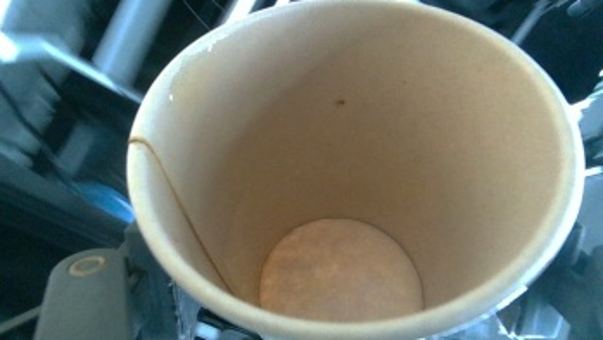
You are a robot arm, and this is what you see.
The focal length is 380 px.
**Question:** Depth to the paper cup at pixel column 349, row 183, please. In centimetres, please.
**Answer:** 13.8 centimetres

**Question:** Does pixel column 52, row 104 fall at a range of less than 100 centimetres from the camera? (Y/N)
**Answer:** N

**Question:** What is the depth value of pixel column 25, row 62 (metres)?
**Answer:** 1.688 metres

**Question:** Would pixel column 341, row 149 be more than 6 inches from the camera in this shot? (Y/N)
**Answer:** N

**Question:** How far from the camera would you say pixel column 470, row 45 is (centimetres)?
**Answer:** 7.6 centimetres

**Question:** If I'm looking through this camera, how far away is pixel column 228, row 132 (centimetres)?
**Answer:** 9.4 centimetres

